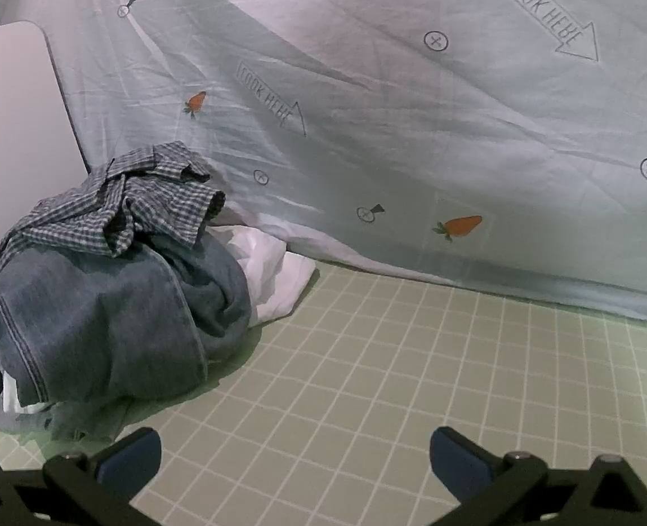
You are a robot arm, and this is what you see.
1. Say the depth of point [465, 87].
Around 46.4 cm.
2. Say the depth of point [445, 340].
Around 48.3 cm.
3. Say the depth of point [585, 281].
Around 50.0 cm.
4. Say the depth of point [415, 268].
Around 61.5 cm.
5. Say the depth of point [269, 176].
Around 67.1 cm.
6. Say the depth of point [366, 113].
Around 52.7 cm.
